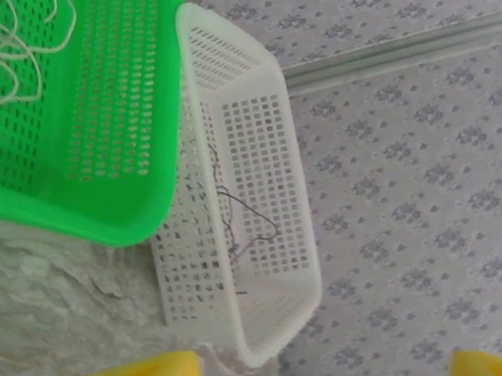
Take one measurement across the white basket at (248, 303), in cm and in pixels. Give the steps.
True size ≈ 33.7 cm
Edge pixels: (192, 5), (254, 365)
Size in pixels = sqrt((254 - 192)^2 + (365 - 5)^2) = 365 px
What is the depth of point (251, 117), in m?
0.63
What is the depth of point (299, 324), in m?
0.53
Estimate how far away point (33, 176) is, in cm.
33.9
